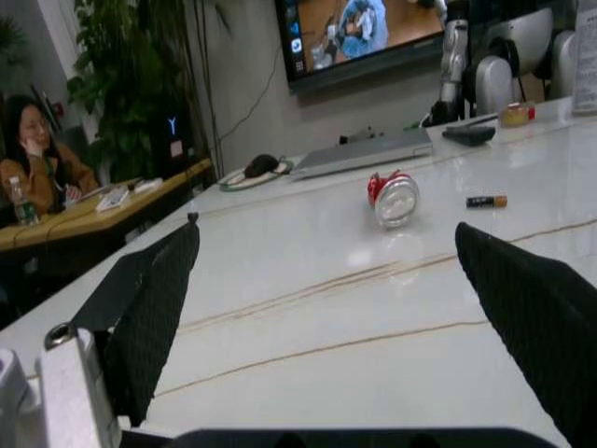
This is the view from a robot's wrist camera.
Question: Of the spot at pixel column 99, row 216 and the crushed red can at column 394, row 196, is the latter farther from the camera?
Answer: No.

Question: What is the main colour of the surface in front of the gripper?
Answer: The surface is mainly white.

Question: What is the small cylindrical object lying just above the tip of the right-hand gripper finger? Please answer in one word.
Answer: Battery

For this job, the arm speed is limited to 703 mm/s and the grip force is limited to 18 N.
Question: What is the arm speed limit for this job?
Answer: 703 mm/s

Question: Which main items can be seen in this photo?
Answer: Can, battery, laptop, screen, plants, seated person

